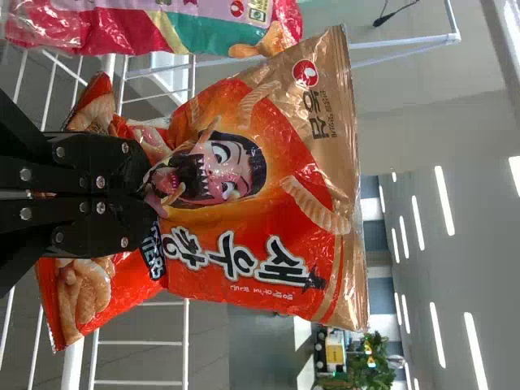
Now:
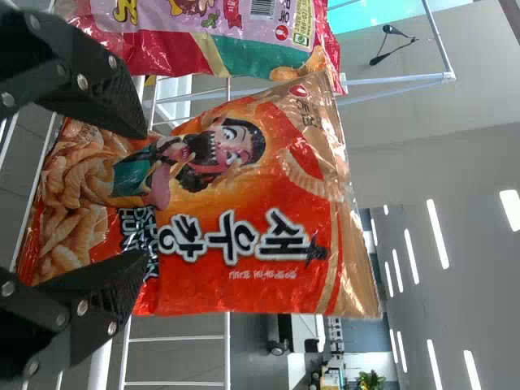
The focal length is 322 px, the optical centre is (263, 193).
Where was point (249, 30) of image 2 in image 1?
[204, 6]
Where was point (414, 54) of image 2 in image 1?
[421, 13]
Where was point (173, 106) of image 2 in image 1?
[170, 75]
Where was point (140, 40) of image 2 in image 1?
[97, 18]
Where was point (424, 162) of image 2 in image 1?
[427, 129]
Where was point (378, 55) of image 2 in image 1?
[381, 16]
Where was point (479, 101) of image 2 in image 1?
[487, 64]
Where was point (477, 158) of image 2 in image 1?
[482, 124]
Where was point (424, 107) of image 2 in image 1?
[428, 72]
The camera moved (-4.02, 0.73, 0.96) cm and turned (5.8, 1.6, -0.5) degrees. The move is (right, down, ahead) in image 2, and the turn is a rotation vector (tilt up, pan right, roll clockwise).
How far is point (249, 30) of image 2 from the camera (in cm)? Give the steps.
Same point in image 1: (204, 6)
Lens distortion: small
Corrected for the turn = (204, 6) rotated by (-5.8, -1.6, 0.5) degrees = (199, 46)
Parallax in x = 199 - 249 = -50 px
Pixels from centre = 199 - 263 = -64 px
Depth = (focal length · move right - pixels from centre · move ahead) / parallax = (322 · (-4.02) - (-64) · 0.96) / (-50) = (-1294.44 - (-61.44)) / (-50) = -1233 / (-50) = 24.7 cm
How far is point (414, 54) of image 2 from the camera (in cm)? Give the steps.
Same point in image 1: (421, 13)
Lens distortion: small
Corrected for the turn = (421, 13) rotated by (-5.8, -1.6, 0.5) degrees = (404, 57)
Parallax in x = 404 - 414 = -10 px
Pixels from centre = 404 - 263 = 141 px
Depth = (focal length · move right - pixels from centre · move ahead) / parallax = (322 · (-4.02) - 141 · 0.96) / (-10) = (-1294.44 - 135.36) / (-10) = -1429.8 / (-10) = 143.0 cm
